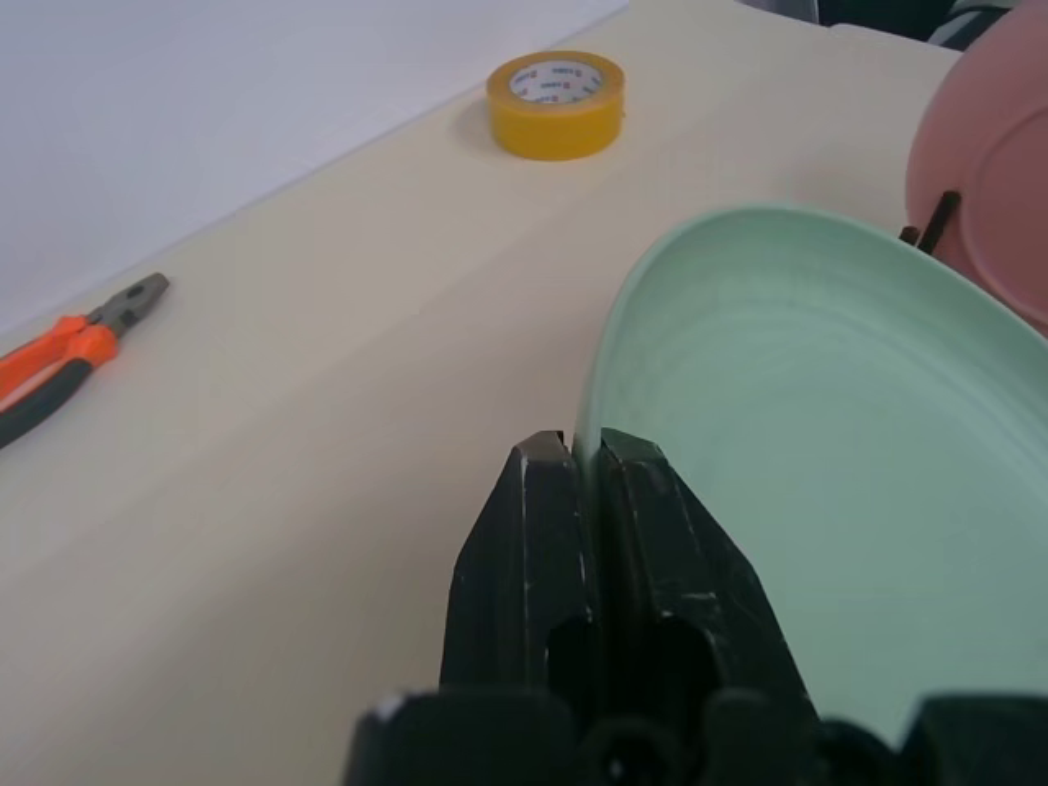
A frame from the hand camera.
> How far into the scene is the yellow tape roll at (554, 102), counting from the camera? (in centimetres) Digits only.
46.4
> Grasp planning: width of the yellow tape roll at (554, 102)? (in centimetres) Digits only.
9.8
